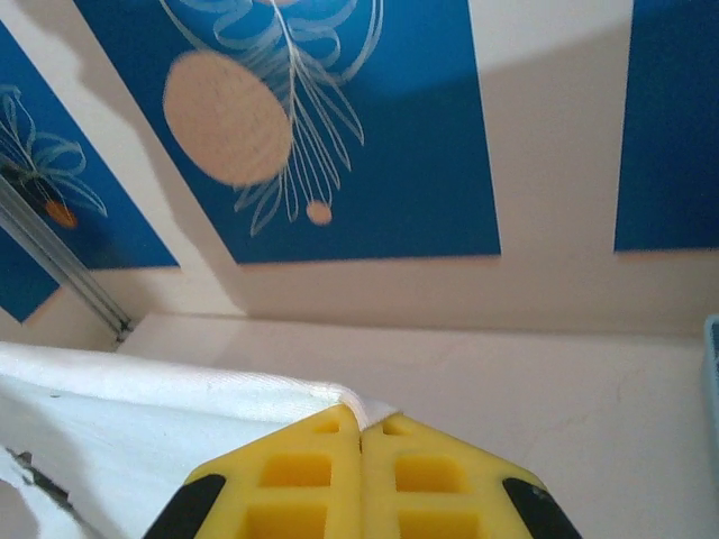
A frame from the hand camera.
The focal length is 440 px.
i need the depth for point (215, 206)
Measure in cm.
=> About 64 centimetres
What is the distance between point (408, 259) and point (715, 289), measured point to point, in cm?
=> About 35 centimetres
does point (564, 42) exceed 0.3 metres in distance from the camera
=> Yes
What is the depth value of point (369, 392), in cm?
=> About 61 centimetres
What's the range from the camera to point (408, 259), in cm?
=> About 60 centimetres
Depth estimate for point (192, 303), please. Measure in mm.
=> About 840 millimetres
